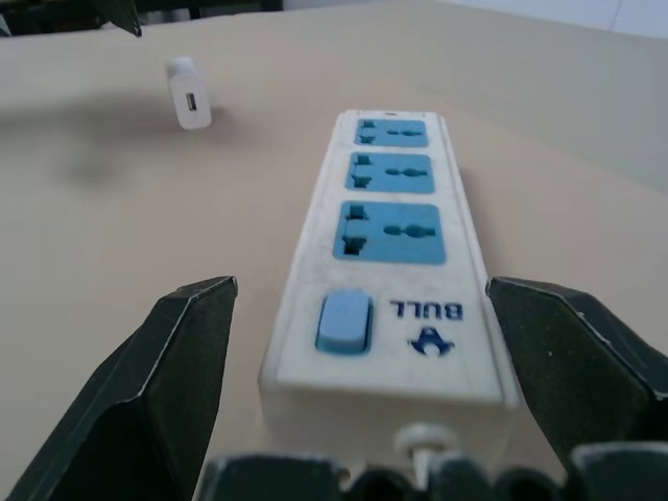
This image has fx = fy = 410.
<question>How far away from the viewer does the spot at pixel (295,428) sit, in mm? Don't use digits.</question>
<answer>Eighty-seven millimetres</answer>
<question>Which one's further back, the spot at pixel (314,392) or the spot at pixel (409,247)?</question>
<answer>The spot at pixel (409,247)</answer>
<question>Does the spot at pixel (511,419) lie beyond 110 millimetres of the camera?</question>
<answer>No</answer>
